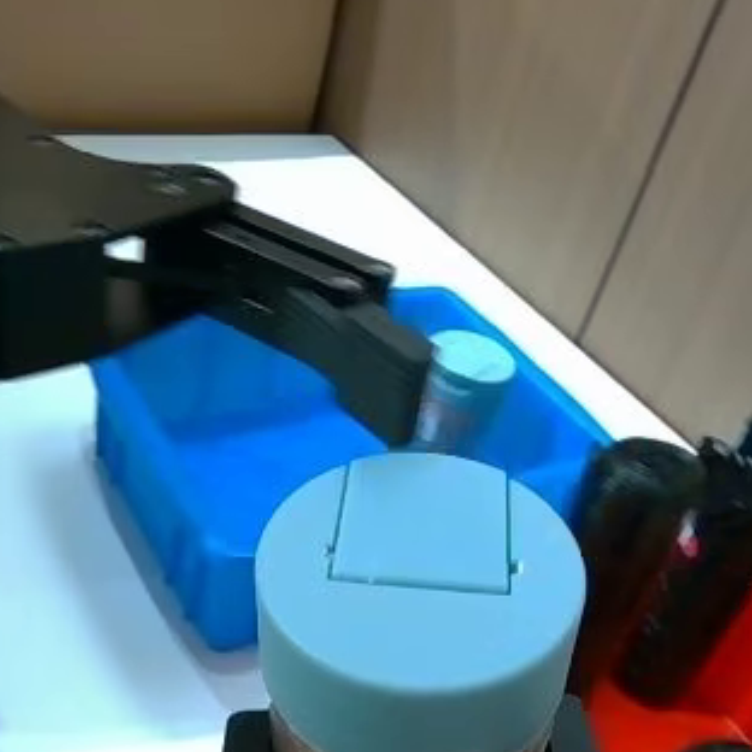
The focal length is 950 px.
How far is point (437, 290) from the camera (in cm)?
59.2
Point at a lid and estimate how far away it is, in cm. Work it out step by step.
Position in the image: (418, 574)
Edge pixels: (261, 618), (577, 618)
Apparent size = 577 − 261 = 316 px
Real size ≈ 4.3 cm
Distance from the camera = focal length × real size / apparent size = 950 × 4.3 / 316 = 12.9 cm
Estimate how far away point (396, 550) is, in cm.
13.7
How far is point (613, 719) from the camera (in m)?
0.45
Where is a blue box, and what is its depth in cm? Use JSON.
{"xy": [220, 423], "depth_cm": 54.7}
